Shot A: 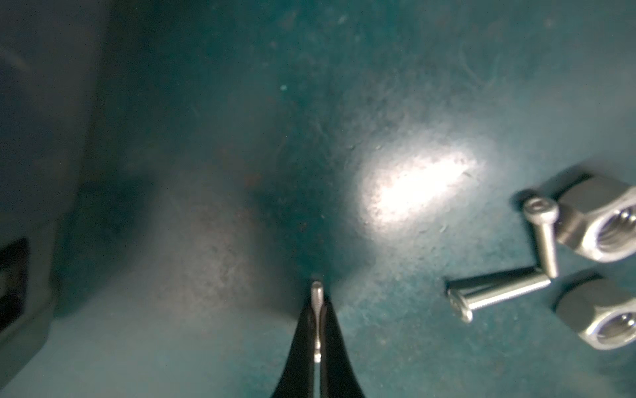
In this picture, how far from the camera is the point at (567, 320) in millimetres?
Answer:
Its depth is about 91 mm.
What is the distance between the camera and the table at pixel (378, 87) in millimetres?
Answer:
60 mm, roughly.
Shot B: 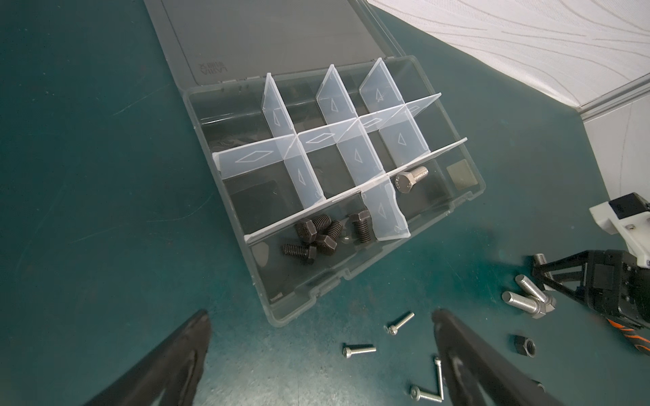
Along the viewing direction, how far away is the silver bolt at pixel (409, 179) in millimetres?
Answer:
Roughly 279 mm from the viewpoint.
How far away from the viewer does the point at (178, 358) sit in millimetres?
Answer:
It's roughly 75 mm from the lens.
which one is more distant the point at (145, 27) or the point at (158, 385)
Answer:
the point at (145, 27)
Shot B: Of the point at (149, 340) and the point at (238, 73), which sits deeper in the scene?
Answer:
It would be the point at (238, 73).
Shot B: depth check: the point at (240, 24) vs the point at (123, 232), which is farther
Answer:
The point at (240, 24), I'd say.
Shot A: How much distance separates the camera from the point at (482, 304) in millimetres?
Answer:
I'd estimate 86 mm.
